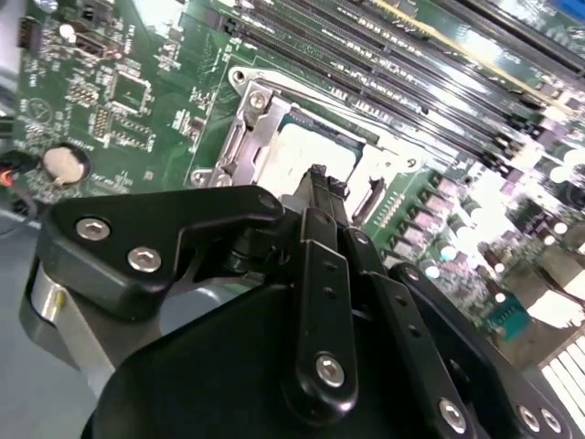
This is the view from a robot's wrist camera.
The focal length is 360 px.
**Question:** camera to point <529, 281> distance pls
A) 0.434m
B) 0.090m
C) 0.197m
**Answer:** C)

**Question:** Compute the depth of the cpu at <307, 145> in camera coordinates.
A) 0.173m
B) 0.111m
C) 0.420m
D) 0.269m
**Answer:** A)

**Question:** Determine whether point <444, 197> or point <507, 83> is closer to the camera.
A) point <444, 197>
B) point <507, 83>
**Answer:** B)

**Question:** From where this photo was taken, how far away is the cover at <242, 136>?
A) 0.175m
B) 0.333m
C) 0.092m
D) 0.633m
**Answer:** A)

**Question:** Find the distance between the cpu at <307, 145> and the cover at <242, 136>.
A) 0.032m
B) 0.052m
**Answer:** A)

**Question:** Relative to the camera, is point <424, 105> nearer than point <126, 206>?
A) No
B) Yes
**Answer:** A)

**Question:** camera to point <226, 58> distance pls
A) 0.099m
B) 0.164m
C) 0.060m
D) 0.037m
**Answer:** B)

